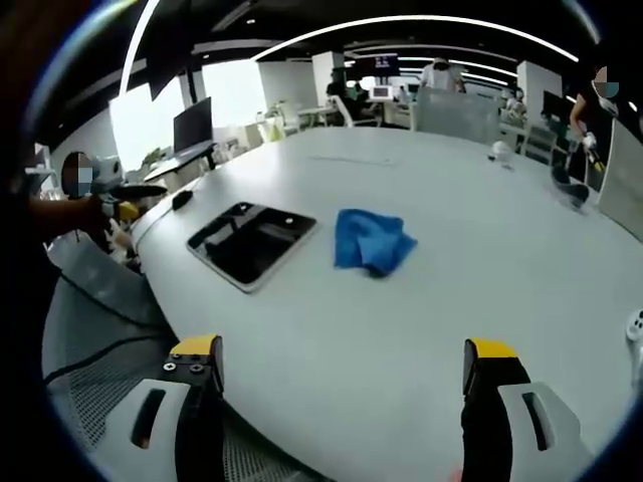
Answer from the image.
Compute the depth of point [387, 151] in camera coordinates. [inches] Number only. 25.0
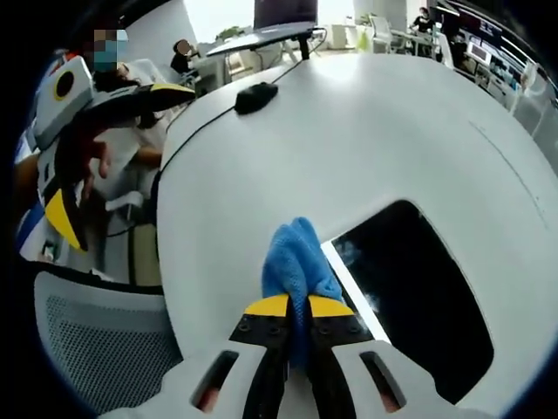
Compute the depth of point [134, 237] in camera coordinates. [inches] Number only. 48.5
